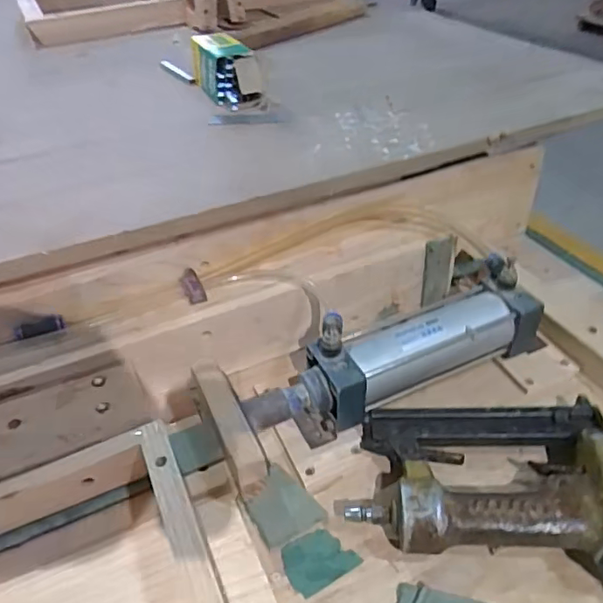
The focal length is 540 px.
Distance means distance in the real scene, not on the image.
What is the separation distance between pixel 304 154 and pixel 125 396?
30.4 centimetres

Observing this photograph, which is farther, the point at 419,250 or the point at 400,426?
the point at 419,250

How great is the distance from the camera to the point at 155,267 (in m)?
0.506

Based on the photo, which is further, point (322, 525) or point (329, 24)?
point (329, 24)

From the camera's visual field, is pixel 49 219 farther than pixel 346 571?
Yes

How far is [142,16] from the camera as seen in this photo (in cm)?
103.8

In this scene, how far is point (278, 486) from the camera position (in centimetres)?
44.6

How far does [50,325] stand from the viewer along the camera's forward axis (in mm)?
476

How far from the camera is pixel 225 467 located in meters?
0.440

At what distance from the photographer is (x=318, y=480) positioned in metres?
0.450

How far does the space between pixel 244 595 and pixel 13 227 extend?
370 millimetres

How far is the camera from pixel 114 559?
1.291 feet

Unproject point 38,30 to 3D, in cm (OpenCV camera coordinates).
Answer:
(-47.2, -48.7, 97.1)

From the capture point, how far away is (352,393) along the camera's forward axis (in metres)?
0.453

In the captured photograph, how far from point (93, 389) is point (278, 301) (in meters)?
0.181

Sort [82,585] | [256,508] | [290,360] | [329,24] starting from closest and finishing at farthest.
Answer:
[82,585] → [256,508] → [290,360] → [329,24]

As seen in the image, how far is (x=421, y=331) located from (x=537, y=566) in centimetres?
19.9

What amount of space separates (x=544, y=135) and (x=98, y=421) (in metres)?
0.568

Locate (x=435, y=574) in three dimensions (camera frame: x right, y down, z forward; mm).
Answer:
(97, 197, 389)

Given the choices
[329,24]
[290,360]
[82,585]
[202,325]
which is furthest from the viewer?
[329,24]

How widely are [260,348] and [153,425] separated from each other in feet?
0.494

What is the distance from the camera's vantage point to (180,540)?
35.0cm

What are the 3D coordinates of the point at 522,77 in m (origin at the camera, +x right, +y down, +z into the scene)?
(0.291, -0.295, 0.713)
